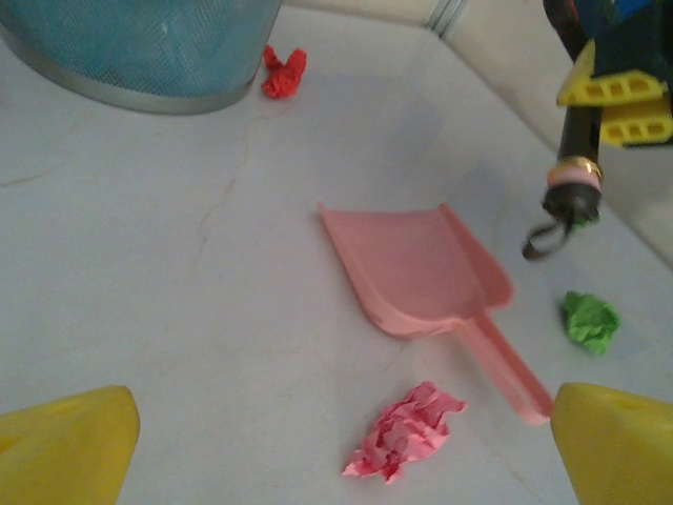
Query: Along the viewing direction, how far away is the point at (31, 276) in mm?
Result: 222 millimetres
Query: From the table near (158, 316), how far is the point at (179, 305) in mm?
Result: 13 millimetres
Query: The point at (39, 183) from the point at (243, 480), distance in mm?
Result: 217 millimetres
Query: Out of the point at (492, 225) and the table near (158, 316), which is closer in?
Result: the table near (158, 316)
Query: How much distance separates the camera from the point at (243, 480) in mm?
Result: 203 millimetres
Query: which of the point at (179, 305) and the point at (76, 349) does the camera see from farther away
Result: the point at (179, 305)
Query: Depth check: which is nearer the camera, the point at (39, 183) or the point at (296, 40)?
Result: the point at (39, 183)
